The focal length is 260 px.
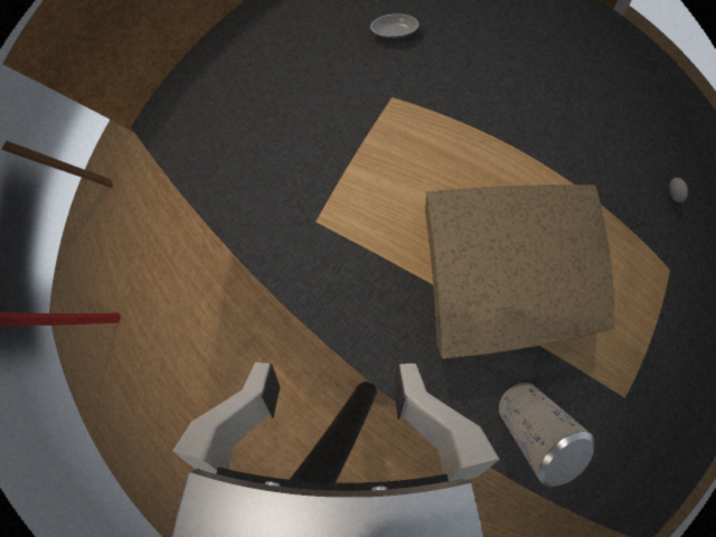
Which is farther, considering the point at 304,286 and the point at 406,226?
the point at 304,286

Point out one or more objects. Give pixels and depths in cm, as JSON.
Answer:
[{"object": "box", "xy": [518, 266], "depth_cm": 20.0}, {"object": "can", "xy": [546, 434], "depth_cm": 13.5}, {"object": "bowl", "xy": [394, 26], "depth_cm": 31.4}]

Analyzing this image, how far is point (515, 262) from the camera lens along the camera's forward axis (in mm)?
201

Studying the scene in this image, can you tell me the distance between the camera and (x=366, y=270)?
293 millimetres

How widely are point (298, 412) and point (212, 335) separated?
23.68 inches

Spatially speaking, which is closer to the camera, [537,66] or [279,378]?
[537,66]

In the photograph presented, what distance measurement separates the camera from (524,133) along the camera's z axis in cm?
26.1

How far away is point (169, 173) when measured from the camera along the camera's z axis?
1.299ft

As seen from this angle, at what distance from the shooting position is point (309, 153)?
32.4 cm

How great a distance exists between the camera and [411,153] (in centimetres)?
29.2

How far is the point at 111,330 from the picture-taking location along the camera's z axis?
1.495 metres

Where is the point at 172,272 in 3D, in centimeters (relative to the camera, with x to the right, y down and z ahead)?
(-112.4, 2.4, 130.9)

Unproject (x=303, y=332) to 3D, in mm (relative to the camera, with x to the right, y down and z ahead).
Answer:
(-233, 277, 1084)

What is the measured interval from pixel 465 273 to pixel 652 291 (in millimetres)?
327

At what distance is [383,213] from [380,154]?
77 millimetres

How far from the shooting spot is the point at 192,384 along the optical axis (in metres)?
1.216

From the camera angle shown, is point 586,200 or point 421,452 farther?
point 421,452

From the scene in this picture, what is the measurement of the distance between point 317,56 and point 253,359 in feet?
3.953
